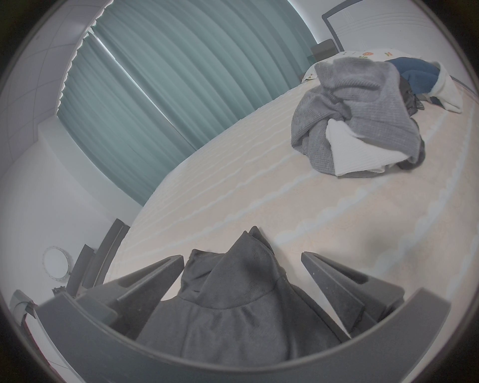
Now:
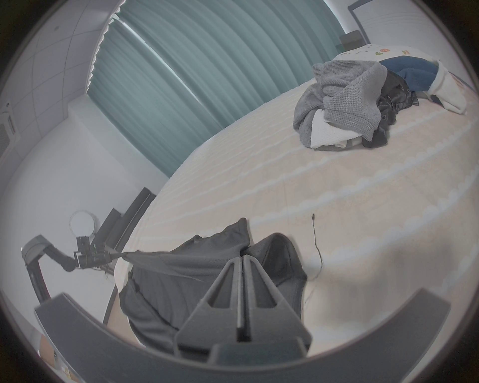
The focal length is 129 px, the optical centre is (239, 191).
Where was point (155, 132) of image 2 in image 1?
[125, 157]
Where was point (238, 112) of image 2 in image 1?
[212, 131]
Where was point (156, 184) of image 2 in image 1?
[129, 214]
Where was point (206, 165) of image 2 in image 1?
[180, 198]
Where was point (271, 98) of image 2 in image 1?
[246, 114]
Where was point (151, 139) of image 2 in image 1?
[121, 165]
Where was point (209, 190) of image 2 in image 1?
[187, 239]
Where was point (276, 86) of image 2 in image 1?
[249, 102]
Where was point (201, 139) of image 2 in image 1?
[174, 162]
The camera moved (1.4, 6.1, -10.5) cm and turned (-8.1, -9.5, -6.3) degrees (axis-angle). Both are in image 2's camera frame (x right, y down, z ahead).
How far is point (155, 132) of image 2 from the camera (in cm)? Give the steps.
Same point in image 1: (125, 157)
Lens distortion: too large to triangulate
Estimated depth ≈ 170.4 cm
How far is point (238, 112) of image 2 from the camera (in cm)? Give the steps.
Same point in image 1: (212, 131)
Lens distortion: too large to triangulate
Estimated depth ≈ 131.3 cm
